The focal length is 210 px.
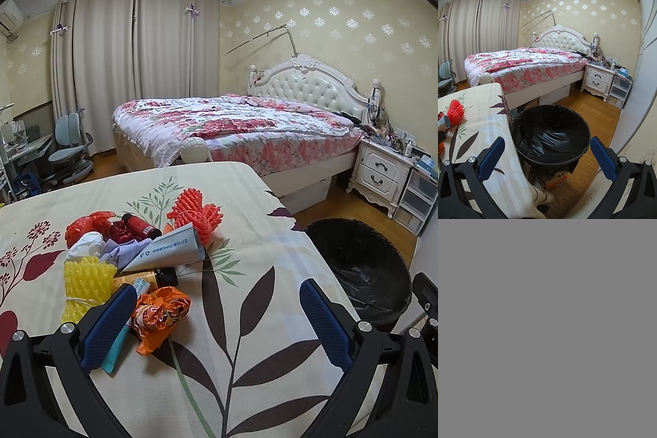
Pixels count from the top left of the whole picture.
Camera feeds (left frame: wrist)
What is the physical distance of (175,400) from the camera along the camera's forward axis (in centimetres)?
11.2

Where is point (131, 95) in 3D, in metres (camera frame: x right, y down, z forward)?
(-1.180, -1.698, 2.264)

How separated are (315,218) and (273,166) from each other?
0.654 meters

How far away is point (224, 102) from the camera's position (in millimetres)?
2018

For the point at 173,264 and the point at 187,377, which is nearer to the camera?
the point at 187,377

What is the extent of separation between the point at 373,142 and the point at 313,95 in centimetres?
96.8

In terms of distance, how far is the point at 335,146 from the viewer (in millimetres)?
1211

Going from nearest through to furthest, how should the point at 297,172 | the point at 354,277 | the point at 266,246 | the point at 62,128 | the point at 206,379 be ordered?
the point at 206,379 < the point at 266,246 < the point at 354,277 < the point at 297,172 < the point at 62,128

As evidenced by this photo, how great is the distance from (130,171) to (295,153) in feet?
5.045

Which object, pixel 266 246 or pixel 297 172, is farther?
pixel 297 172

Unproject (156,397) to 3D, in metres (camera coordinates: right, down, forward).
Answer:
(-0.049, 0.140, 0.112)

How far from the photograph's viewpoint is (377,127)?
1.456 m

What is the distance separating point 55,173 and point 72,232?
268.0cm

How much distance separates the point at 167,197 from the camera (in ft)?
1.141

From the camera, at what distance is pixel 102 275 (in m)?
0.153

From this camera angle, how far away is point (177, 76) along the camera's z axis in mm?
2464

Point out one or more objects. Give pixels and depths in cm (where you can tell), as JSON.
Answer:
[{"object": "table", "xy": [282, 236], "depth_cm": 27.7}, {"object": "teal tube", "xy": [117, 347], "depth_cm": 13.5}, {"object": "crumpled orange wrapper", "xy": [160, 311], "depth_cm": 14.0}, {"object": "grey-white tube", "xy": [173, 251], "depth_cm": 19.1}, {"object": "orange-red foam net", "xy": [196, 214]}, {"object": "yellow foam net", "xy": [87, 283]}]

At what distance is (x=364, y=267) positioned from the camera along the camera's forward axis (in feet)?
1.332
